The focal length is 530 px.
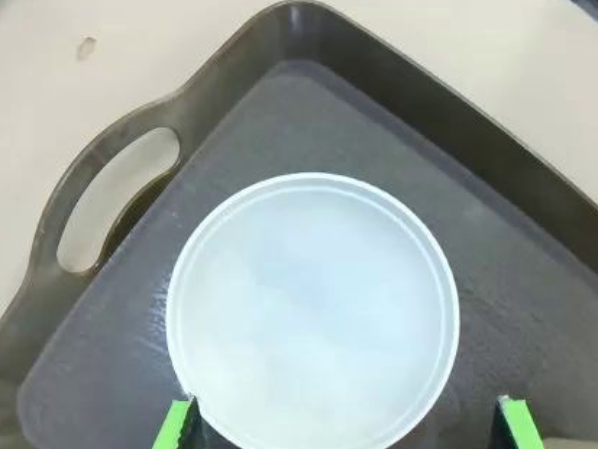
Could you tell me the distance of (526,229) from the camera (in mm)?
264

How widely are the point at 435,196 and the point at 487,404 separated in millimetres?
110

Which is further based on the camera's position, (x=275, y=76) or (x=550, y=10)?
(x=550, y=10)

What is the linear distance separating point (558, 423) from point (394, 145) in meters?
0.171

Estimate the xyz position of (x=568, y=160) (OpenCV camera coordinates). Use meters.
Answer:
(0.157, -0.041, 0.281)

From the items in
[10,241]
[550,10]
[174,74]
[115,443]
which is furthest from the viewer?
[550,10]

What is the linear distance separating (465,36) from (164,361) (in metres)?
0.250

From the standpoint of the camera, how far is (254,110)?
27.1 cm

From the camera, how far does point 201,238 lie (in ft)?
0.638

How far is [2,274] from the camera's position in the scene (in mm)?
246

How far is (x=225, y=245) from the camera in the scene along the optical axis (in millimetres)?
204

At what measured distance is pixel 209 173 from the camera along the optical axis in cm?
26.1

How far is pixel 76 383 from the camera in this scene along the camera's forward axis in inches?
9.12

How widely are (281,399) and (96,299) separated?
10.5 cm

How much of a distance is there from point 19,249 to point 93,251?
0.044 m

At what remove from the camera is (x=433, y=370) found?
0.629 feet

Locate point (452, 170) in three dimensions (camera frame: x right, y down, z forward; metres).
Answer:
(0.081, -0.030, 0.270)

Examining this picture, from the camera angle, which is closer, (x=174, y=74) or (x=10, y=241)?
(x=10, y=241)

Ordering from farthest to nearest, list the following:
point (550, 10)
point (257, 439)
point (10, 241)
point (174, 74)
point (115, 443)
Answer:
point (550, 10) > point (174, 74) > point (10, 241) > point (115, 443) > point (257, 439)

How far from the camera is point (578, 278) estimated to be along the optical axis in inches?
10.17

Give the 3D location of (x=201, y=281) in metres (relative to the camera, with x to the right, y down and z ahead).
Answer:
(-0.038, 0.022, 0.199)

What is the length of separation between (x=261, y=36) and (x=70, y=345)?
0.182 metres

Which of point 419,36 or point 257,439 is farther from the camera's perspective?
point 419,36
